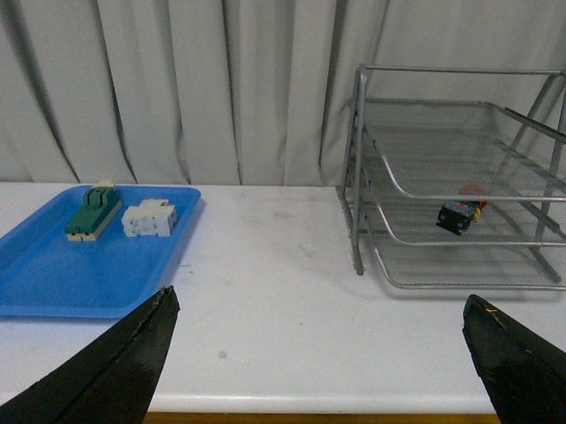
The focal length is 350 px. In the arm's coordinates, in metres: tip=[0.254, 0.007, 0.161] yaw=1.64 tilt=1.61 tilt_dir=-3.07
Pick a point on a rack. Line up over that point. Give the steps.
Rack: at (358, 177)
Going straight down, the gripper lands: below the picture
Offset right in the picture ≈ 0.104 m
Offset up in the picture ≈ 0.401 m
Picture right, in the arm's axes = (cos(yaw), sin(yaw)) = (cos(1.64), sin(1.64)) = (-0.069, 0.998)
Picture up, in the arm's axes = (-sin(yaw), cos(yaw)) = (-0.998, -0.069)
Move = offset right · picture right + offset up · picture up = 0.104 · (-0.069, 0.998) + 0.401 · (-0.998, -0.069) = (-0.407, 0.076) m
Goal = tip + move = (0.254, 0.007) + (-0.407, 0.076) = (-0.153, 0.083) m
Distance to move = √((-0.407)² + 0.076²) = 0.414 m
Lined up to begin with (within 0.02 m)? 0.414 ≥ 0.02, so no
